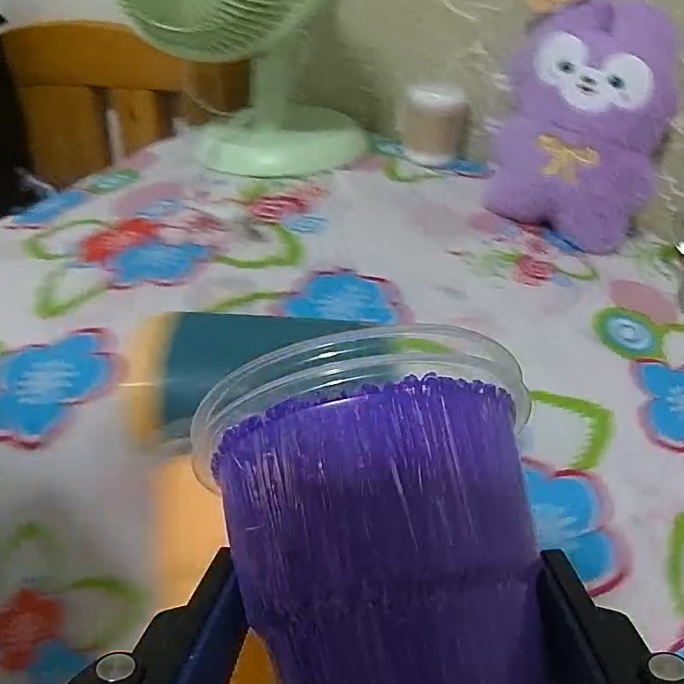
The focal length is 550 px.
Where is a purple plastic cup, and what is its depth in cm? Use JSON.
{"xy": [385, 575], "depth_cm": 8.5}
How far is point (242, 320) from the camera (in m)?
0.221
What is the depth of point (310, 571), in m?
0.088
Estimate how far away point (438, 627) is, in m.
0.083
